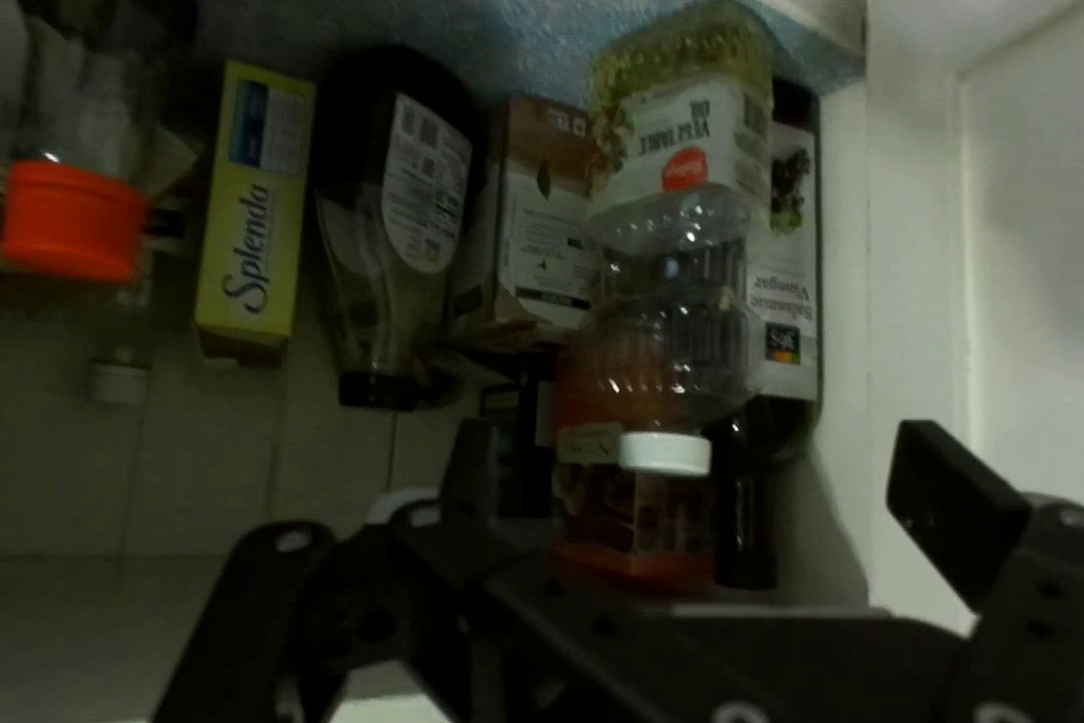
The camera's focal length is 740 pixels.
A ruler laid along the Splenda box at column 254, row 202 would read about 6.4 inches.
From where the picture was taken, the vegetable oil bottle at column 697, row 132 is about 12.4 inches away.
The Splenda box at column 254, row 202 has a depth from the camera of 15.5 inches.
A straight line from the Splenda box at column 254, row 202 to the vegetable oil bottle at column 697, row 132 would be 9.3 inches long.
